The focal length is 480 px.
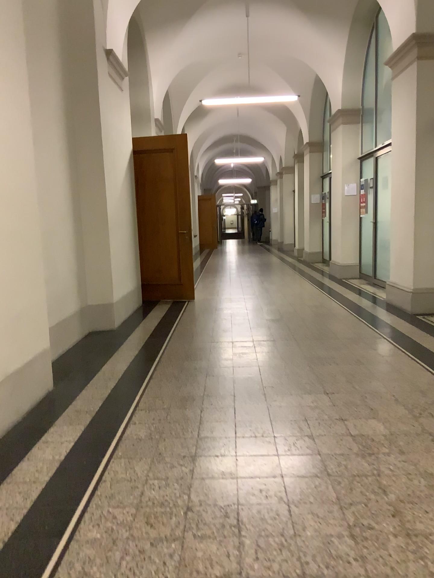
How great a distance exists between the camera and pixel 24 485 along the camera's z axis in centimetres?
211

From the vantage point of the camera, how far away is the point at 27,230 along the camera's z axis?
2955mm

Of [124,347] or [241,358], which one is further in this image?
[124,347]

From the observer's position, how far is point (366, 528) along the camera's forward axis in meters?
1.73

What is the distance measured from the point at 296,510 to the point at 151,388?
1.62 m

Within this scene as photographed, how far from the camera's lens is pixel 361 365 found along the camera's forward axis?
3.62 metres

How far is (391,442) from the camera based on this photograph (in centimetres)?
237

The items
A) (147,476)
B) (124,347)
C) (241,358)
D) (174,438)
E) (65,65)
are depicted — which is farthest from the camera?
(65,65)

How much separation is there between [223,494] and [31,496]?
0.81m

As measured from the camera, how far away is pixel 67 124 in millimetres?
4883

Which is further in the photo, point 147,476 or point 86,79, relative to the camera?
point 86,79

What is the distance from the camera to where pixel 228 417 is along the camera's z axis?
2.76 metres

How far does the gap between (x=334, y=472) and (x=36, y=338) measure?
76.2 inches

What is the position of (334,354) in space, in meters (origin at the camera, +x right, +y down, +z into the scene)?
(0.97, 0.59, 3.93)

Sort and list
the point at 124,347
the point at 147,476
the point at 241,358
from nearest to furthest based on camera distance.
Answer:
the point at 147,476, the point at 241,358, the point at 124,347

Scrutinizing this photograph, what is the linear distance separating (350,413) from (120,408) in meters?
1.37

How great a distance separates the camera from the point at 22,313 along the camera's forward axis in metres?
2.88

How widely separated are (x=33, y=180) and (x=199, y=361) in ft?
5.96

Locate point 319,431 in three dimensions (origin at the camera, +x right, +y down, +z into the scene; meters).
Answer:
(0.54, 0.78, 2.53)

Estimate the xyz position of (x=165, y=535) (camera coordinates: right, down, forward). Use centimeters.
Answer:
(-18, 91, 174)

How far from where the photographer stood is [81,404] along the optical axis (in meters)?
3.03

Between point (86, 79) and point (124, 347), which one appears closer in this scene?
point (124, 347)

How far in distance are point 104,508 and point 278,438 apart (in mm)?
958
